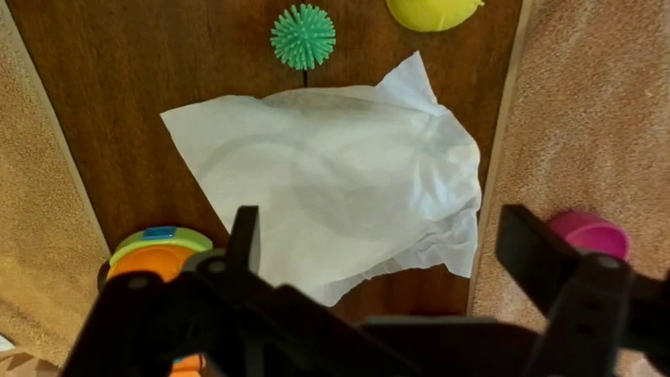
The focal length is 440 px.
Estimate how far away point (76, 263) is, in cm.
36.2
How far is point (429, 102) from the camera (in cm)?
29.8
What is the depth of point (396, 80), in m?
0.29
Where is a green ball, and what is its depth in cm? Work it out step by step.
Pixel: (304, 30)
Edges: (289, 65), (318, 7)
Apparent size = √((318 - 289)² + (65 - 7)²) = 65 px
True size ≈ 4.1 cm
Distance from the camera = focal length · true size / apparent size = 440 · 4.1 / 65 = 27.8 cm
